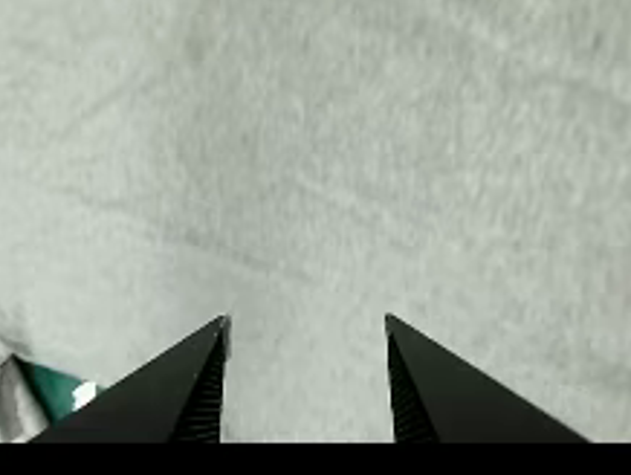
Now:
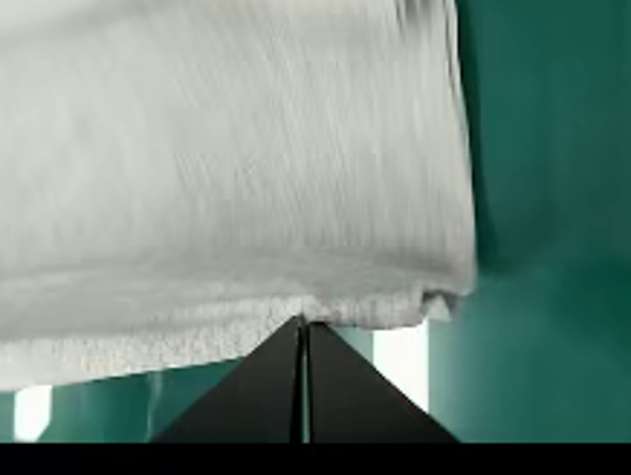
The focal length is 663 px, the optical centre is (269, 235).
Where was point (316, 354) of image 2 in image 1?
on the gripper
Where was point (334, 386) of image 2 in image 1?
on the gripper
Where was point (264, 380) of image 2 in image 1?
on the gripper
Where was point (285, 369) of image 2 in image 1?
on the gripper
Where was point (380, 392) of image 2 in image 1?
on the gripper
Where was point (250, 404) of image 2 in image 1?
on the gripper
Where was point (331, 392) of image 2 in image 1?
on the gripper
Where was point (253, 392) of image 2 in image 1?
on the gripper
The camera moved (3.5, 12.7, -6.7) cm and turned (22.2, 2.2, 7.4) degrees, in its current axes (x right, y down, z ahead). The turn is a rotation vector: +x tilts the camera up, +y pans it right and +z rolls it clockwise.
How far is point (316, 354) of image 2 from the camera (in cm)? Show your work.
In image 1: it moves with the camera, so can't triangulate
Depth by eye ≈ 14.1 cm
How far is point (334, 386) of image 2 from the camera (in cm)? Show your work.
In image 1: it moves with the camera, so can't triangulate
Depth by eye ≈ 12.5 cm
